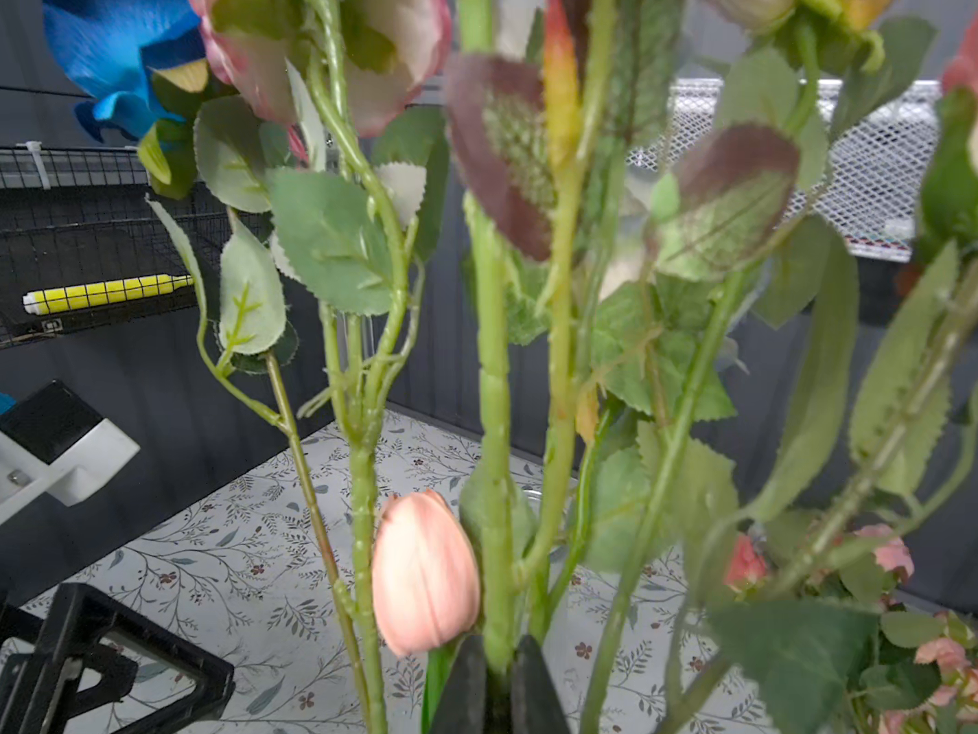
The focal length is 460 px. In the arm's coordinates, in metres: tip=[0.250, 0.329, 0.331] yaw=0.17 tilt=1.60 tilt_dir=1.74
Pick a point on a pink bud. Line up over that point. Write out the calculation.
Pink bud: pixel (426, 568)
Going straight down, the gripper lands at: (495, 662)
Error right in the picture ≈ -0.020 m
Error up in the picture ≈ 0.040 m
Picture right, in the arm's axes = (cos(yaw), sin(yaw)) = (cos(0.17), sin(0.17)) = (0.986, 0.169)
Picture up, in the arm's axes = (-sin(yaw), cos(yaw)) = (-0.169, 0.986)
Move = error right × picture right + error up × picture up = -0.020 × (0.986, 0.169) + 0.040 × (-0.169, 0.986) = (-0.026, 0.036) m
New position = tip + move = (0.250, 0.329) + (-0.026, 0.036) = (0.224, 0.365) m
Distance to move = √((-0.026)² + 0.036²) = 0.044 m
Lined up before the move (within 0.02 m)? 0.044 ≥ 0.02, so no
